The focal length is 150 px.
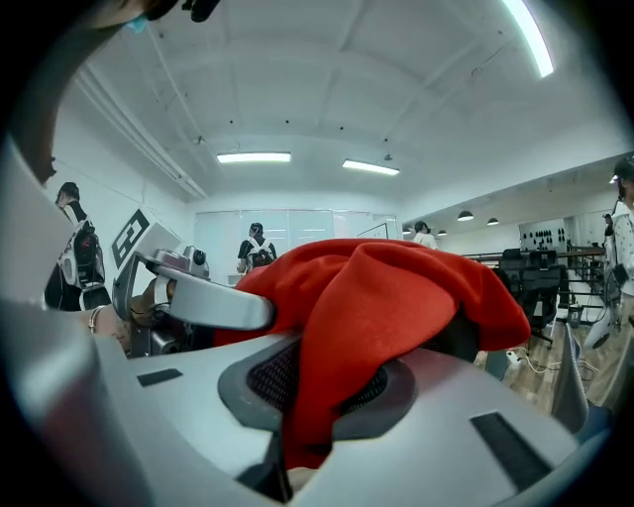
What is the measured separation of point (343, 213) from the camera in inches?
158.77

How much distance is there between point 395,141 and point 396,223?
2.452m

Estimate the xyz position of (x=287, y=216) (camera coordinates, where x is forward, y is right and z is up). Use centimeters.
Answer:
(364.5, -79.1, 93.9)

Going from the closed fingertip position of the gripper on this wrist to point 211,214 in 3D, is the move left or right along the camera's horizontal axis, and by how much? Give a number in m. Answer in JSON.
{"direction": "left", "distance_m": 2.653}

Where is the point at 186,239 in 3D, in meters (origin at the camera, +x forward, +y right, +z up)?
(2.937, -3.231, 0.356)

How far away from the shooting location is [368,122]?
2466 mm

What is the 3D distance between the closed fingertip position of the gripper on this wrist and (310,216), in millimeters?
3819

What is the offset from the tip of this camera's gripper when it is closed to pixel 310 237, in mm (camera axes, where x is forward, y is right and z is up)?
(3671, -216, 475)

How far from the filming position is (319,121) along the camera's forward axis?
8.062 feet

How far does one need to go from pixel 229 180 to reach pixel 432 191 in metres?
5.348

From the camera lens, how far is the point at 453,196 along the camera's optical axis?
2.721 meters

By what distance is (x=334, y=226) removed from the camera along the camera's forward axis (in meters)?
3.945

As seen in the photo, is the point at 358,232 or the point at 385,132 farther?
the point at 358,232

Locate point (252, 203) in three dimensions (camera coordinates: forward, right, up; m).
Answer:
(3.429, -1.668, 1.249)

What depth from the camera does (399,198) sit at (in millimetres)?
4488

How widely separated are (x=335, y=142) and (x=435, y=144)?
2.665 m

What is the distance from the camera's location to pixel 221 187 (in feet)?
10.655

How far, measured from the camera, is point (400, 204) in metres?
4.451

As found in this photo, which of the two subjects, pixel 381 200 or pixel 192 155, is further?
pixel 381 200

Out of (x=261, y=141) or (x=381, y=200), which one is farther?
(x=381, y=200)

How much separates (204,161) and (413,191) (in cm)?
567.5

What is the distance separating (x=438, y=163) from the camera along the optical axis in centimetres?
292.6

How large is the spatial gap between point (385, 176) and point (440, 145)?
6.051ft

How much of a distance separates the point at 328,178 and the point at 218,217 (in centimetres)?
307.0
